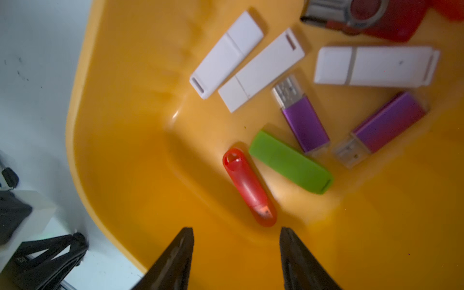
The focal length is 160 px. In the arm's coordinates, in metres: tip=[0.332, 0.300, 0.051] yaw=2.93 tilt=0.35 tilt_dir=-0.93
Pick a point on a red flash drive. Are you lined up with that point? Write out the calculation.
Red flash drive: at (248, 185)
Spot straight below the gripper: (244, 201)
Gap right in the image ≈ 0.002 m
Gap up in the image ≈ 0.014 m
Image right, in the arm's axes = (cos(yaw), sin(yaw)) = (cos(2.93), sin(2.93)) = (-0.978, 0.210)
Image up, in the arm's axes = (-sin(yaw), cos(yaw)) = (-0.210, -0.978)
Move = gap right × image right + gap up × image up = 0.002 × (-0.978, 0.210) + 0.014 × (-0.210, -0.978) = (-0.005, -0.013) m
New position = tip + move = (0.332, 0.300) + (-0.005, -0.013) = (0.327, 0.287) m
Distance to move = √((-0.005)² + (-0.013)²) = 0.014 m
Lined up (within 0.02 m)? 0.014 < 0.02, so yes
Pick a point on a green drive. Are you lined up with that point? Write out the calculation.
Green drive: at (291, 163)
Spot straight below the gripper: (244, 201)
Gap right in the image ≈ 0.031 m
Gap up in the image ≈ 0.034 m
Image right, in the arm's axes = (cos(yaw), sin(yaw)) = (cos(2.93), sin(2.93)) = (-0.978, 0.210)
Image up, in the arm's axes = (-sin(yaw), cos(yaw)) = (-0.210, -0.978)
Move = gap right × image right + gap up × image up = 0.031 × (-0.978, 0.210) + 0.034 × (-0.210, -0.978) = (-0.037, -0.027) m
New position = tip + move = (0.332, 0.300) + (-0.037, -0.027) = (0.295, 0.273) m
Distance to move = √((-0.037)² + (-0.027)²) = 0.046 m
Lined up (within 0.02 m)? 0.046 ≥ 0.02, so no
